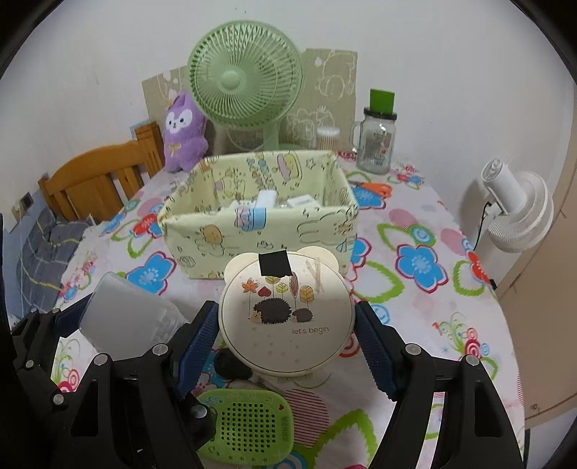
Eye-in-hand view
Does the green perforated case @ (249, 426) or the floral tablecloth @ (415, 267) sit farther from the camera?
The floral tablecloth.
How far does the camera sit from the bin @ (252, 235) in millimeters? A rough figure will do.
~202mm.
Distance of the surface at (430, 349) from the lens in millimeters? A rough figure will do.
~178mm.
